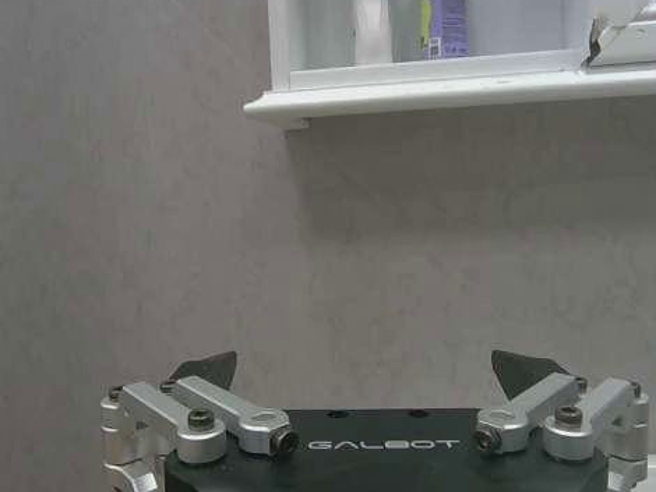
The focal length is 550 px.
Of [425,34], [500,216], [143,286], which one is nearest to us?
[425,34]

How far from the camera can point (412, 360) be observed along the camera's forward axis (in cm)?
59.2

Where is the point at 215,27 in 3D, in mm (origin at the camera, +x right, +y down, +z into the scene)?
(-122, -238, 591)

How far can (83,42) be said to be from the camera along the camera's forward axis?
62.0 cm

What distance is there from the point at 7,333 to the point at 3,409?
9.9cm

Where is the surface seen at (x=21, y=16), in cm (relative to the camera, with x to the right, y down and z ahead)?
(-35.4, -26.7, 62.9)

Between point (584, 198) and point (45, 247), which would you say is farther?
point (45, 247)

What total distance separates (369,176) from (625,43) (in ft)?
0.858

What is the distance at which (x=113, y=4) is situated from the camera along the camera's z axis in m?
0.609

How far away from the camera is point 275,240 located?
1.986 ft

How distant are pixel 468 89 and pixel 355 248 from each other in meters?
0.214

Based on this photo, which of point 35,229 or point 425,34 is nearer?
point 425,34

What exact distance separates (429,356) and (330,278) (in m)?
0.135

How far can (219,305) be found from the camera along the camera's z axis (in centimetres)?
62.7

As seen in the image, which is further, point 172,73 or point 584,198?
point 172,73

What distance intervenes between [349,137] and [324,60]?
0.086 m

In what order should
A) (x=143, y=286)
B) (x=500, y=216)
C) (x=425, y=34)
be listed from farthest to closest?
1. (x=143, y=286)
2. (x=500, y=216)
3. (x=425, y=34)

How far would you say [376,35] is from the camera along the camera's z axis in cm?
49.6

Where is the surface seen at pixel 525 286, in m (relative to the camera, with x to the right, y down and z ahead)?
(0.204, 0.042, 0.561)

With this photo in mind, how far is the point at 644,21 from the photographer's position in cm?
41.6

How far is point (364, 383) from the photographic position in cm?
60.5

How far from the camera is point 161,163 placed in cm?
62.0

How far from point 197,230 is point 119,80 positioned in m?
0.192
